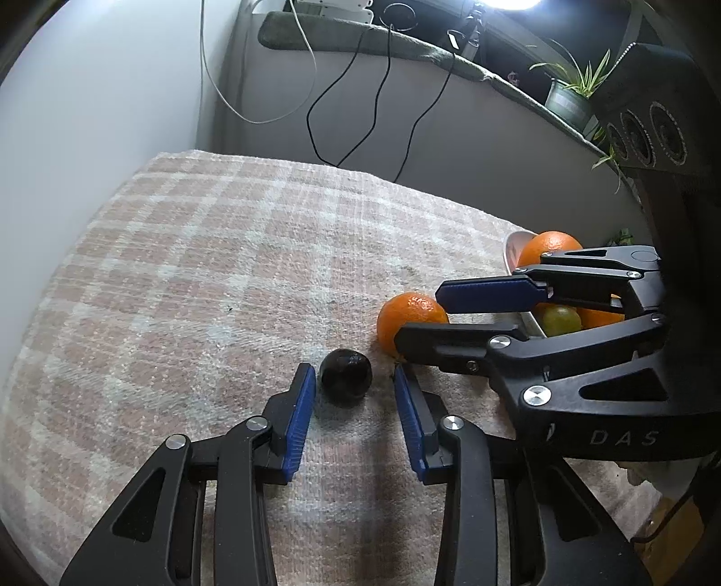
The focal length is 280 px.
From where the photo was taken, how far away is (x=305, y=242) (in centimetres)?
18.5

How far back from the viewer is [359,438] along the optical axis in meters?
0.114

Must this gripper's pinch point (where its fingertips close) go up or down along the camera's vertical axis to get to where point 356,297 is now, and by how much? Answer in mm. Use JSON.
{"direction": "up", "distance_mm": 36}

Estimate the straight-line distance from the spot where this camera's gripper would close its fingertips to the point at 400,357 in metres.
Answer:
0.026

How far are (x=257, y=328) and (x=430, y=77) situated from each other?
20.04 inches

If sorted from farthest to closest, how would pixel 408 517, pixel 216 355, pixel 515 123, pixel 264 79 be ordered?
pixel 515 123, pixel 264 79, pixel 216 355, pixel 408 517

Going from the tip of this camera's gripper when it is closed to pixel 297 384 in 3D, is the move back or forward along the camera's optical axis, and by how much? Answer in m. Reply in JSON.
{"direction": "back", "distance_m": 0.029}

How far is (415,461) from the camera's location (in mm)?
70

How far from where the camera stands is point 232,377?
11.5cm

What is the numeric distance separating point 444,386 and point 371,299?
67 millimetres

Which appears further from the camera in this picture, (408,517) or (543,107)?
(543,107)

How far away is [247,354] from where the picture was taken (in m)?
0.125

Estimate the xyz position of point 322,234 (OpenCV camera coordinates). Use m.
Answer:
(-0.024, -0.047, 0.194)

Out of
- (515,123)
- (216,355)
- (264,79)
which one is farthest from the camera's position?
(515,123)

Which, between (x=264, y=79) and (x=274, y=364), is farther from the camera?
(x=264, y=79)

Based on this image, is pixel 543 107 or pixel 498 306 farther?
pixel 543 107

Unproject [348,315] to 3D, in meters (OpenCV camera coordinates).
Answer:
(-0.004, 0.009, 0.157)

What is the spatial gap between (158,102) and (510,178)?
683mm

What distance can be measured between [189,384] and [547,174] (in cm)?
76.5

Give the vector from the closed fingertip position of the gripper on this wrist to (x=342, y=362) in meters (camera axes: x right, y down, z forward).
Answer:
(-0.006, -0.008, -0.013)

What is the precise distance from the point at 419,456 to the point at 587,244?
1.008 meters

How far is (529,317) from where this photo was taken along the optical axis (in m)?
0.151

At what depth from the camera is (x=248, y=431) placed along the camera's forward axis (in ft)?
0.239

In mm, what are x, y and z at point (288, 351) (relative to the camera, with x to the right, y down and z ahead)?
(-33, 25, 132)

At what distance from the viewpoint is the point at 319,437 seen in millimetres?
110

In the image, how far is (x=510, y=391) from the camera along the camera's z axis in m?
0.064

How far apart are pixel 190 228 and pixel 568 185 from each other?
0.807 metres
